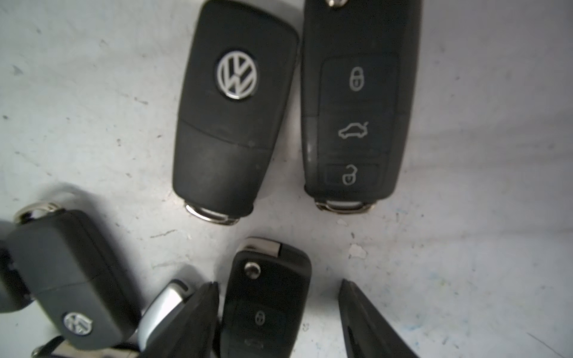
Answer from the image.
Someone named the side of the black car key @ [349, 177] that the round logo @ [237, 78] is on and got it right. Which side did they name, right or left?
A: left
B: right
A
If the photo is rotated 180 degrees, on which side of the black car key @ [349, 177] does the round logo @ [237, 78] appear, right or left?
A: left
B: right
B
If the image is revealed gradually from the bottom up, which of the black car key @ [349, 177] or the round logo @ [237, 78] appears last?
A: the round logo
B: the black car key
A
